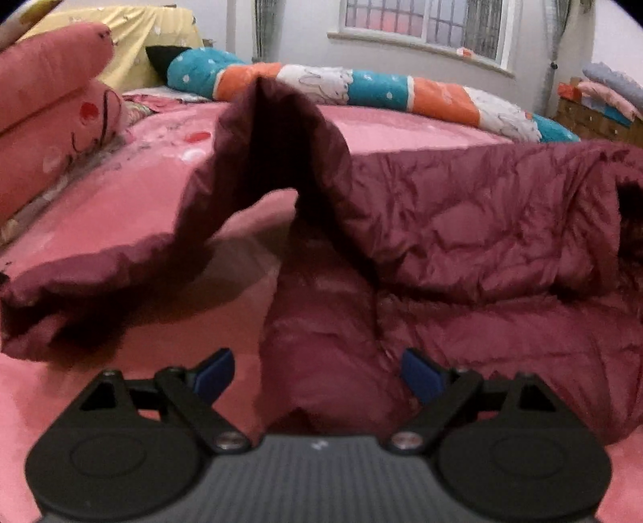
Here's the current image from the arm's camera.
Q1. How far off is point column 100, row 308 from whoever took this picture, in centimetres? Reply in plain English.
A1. The distance from the camera to point column 100, row 308 is 18.6cm.

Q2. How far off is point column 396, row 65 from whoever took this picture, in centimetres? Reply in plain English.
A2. The distance from the camera to point column 396, row 65 is 179.0cm.

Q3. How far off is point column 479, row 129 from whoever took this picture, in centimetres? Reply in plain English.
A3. The distance from the camera to point column 479, row 129 is 81.4cm.

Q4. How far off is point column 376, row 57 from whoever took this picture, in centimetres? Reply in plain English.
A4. The distance from the camera to point column 376, row 57 is 178.3cm.

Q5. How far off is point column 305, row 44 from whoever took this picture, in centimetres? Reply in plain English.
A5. The distance from the camera to point column 305, row 44 is 180.2cm.

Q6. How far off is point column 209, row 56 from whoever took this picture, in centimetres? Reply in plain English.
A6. The distance from the camera to point column 209, row 56 is 86.6cm.

